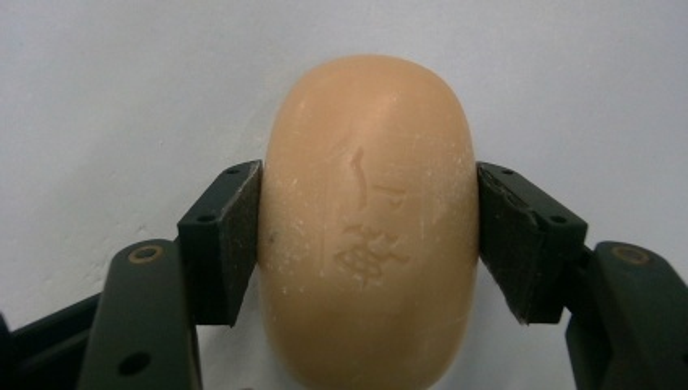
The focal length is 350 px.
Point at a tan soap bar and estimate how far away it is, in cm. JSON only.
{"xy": [369, 225], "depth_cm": 8.1}
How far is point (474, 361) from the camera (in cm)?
10.7
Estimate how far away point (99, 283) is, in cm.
10.5
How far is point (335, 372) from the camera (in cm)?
8.2
